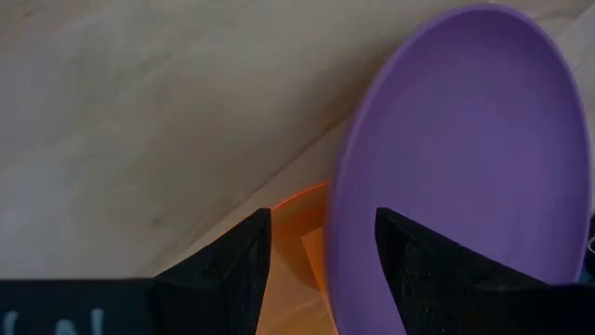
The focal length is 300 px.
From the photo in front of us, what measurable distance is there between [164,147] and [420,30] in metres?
0.12

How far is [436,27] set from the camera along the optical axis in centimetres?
13.7

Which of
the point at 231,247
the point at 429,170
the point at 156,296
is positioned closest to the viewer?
the point at 156,296

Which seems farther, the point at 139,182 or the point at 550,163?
the point at 550,163

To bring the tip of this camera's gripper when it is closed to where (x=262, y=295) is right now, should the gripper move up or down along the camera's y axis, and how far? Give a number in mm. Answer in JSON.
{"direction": "down", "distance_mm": 19}

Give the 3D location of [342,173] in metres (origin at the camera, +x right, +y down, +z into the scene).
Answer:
(0.017, 0.001, 0.120)

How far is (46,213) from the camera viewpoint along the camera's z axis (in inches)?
4.74

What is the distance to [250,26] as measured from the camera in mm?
133

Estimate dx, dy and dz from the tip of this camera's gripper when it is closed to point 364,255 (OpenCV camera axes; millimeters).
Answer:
(20, 21, 31)

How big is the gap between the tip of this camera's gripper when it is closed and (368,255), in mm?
45

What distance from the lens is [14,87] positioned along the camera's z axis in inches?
4.28

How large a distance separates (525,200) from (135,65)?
233 millimetres

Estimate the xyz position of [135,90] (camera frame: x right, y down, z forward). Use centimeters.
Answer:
(-6.7, -3.3, 12.2)

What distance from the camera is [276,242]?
0.452 feet

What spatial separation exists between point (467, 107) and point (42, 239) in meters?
0.21

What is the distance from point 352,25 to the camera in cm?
14.9

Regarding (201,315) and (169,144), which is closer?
(201,315)

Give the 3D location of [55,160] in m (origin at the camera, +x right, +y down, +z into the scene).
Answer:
(-0.097, -0.004, 0.118)

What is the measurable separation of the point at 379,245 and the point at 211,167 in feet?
0.27

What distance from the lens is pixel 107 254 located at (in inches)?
5.18

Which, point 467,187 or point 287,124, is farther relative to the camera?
point 467,187

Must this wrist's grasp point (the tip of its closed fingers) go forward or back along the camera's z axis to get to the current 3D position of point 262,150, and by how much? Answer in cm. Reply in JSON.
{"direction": "forward", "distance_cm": 3.7}

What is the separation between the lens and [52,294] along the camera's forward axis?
0.113 feet

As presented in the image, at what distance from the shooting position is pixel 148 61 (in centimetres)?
12.2

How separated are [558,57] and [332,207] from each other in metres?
0.16

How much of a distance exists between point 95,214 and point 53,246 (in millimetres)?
20

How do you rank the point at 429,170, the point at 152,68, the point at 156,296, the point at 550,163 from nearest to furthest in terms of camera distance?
the point at 156,296 → the point at 152,68 → the point at 429,170 → the point at 550,163
